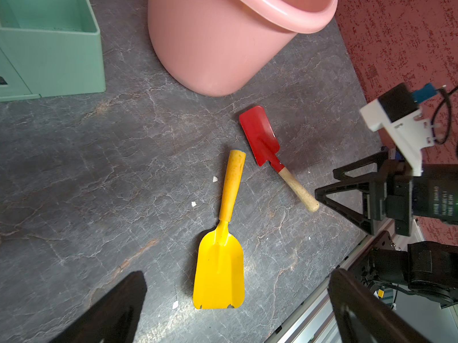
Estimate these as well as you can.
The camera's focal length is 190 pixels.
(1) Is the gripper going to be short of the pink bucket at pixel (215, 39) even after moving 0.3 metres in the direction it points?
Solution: no
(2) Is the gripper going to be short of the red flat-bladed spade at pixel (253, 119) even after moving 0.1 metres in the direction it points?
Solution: yes
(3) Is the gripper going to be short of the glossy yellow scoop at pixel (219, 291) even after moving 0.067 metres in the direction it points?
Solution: yes
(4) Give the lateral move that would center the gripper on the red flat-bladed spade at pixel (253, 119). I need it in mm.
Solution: 30 millimetres to the right, roughly.
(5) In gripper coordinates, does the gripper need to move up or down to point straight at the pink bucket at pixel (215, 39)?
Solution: In the tool frame, the vertical direction toward the pink bucket at pixel (215, 39) is up.
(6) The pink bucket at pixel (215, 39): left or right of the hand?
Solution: Looks like left.
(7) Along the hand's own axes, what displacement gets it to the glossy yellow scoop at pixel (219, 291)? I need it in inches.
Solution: Go 0.9 inches to the left, 6.1 inches down and 3.7 inches forward.
